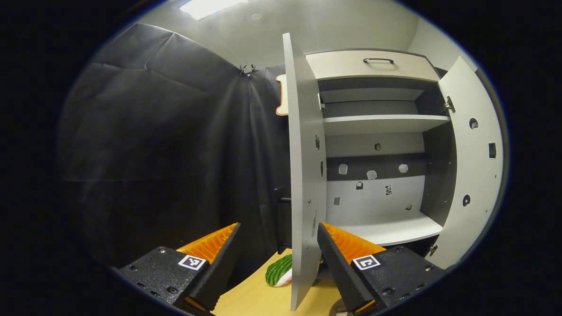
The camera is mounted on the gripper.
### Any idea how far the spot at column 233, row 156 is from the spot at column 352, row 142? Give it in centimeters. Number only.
56.2

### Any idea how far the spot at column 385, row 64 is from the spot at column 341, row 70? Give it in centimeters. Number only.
17.6

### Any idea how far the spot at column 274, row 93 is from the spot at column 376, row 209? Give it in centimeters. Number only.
92.7

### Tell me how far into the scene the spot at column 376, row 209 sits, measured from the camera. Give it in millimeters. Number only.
522

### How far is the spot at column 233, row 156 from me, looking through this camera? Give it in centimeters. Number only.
74.5

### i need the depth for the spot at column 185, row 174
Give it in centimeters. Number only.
50.5

